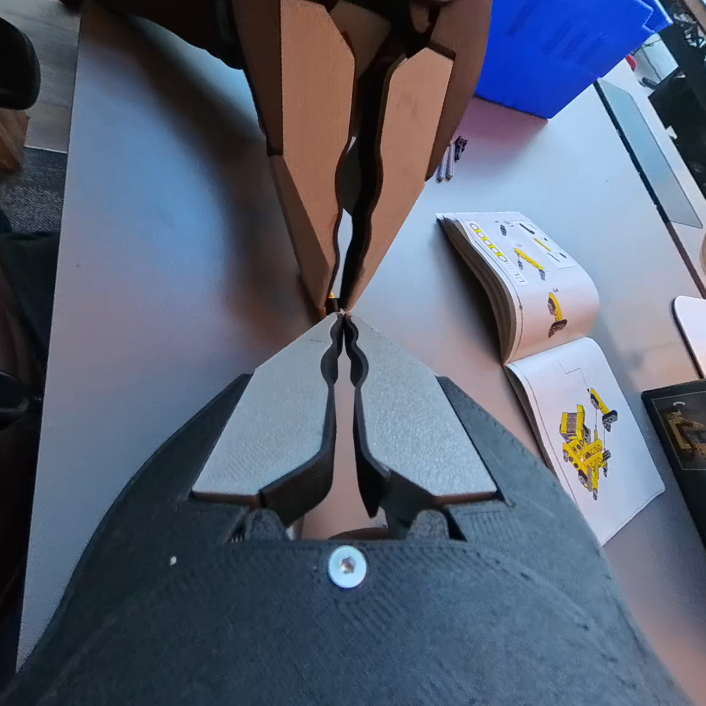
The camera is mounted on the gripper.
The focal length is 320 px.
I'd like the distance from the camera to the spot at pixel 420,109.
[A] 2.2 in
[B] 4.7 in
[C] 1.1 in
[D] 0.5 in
B
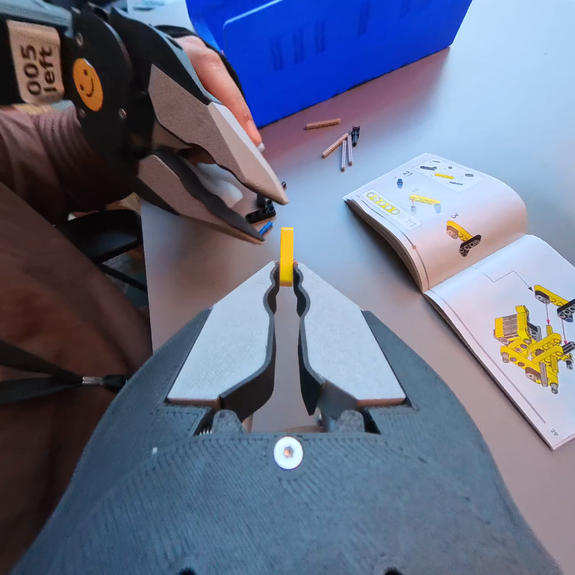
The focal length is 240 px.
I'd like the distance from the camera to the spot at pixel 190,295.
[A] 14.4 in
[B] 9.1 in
B
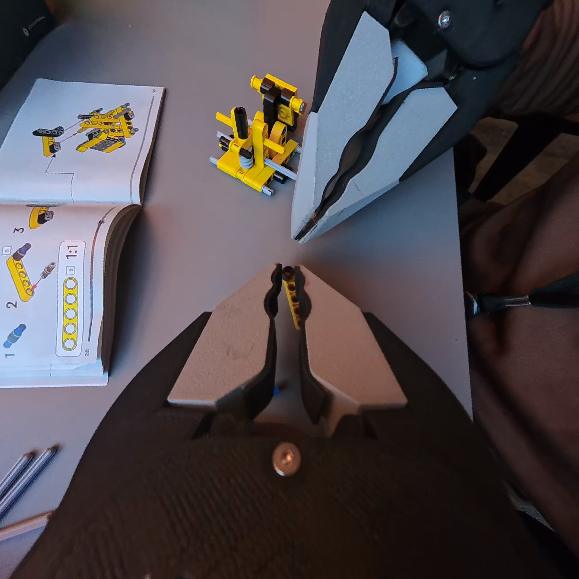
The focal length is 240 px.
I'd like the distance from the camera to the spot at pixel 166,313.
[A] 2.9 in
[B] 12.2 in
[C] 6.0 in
C
